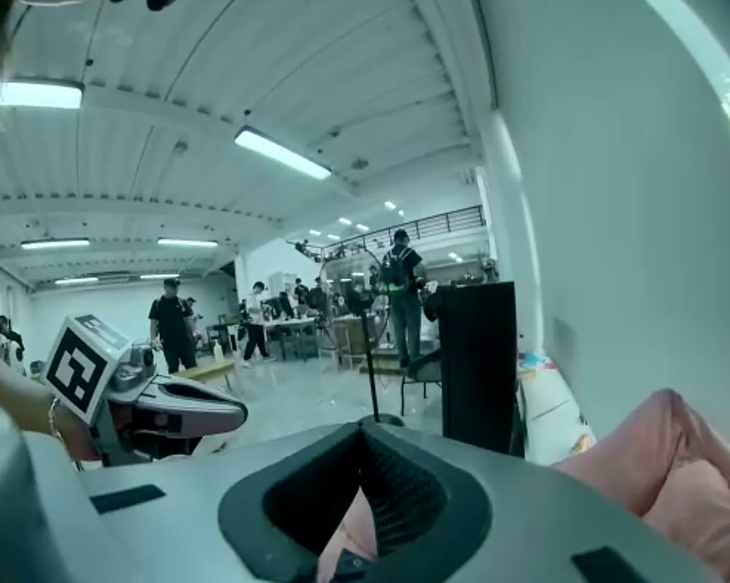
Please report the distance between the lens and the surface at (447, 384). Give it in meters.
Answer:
Looks like 1.141 m.
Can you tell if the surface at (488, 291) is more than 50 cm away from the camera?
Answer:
Yes
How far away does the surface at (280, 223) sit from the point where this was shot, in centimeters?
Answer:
I'd say 453.2 cm.
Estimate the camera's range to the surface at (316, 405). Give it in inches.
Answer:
84.0 in.
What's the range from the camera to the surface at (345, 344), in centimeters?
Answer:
Roughly 332.3 cm.
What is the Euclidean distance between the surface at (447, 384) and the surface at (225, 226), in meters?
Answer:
The distance is about 4.748 m.
